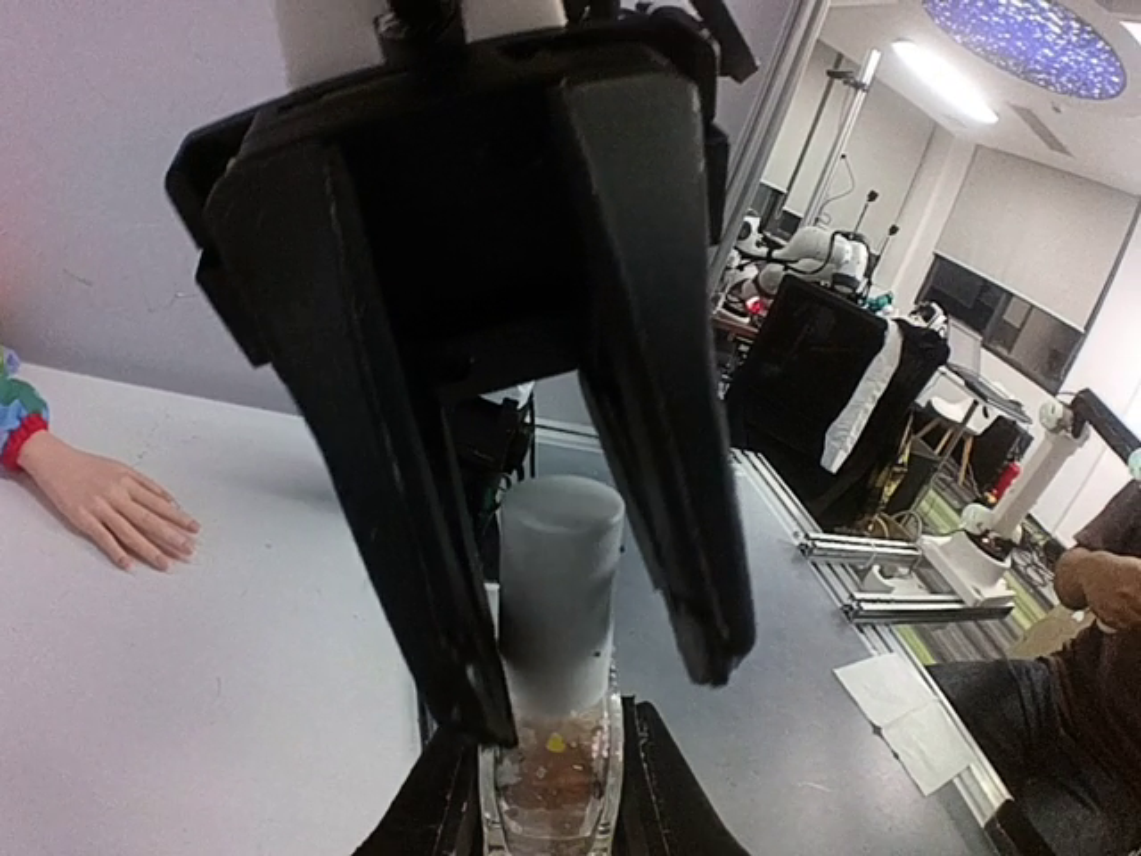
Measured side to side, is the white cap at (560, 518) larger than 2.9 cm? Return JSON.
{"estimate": false}
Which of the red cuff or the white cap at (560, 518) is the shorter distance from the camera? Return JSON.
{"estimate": "white cap"}
